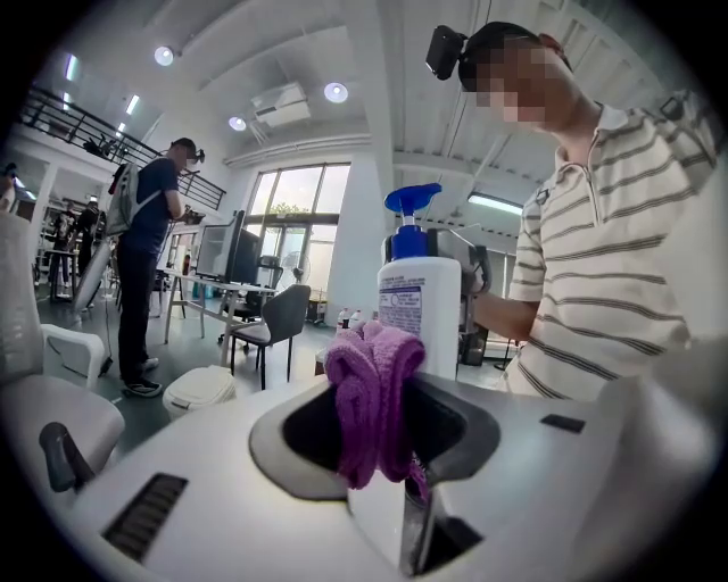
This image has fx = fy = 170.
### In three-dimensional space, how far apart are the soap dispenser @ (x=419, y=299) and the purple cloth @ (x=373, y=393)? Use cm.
~6 centimeters

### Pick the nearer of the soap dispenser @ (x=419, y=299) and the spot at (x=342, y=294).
Pretty sure it's the soap dispenser @ (x=419, y=299).

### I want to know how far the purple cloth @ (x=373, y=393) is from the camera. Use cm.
Roughly 8 centimeters.

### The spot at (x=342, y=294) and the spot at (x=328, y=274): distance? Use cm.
Close to 76 centimeters.

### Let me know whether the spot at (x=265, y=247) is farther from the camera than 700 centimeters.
No

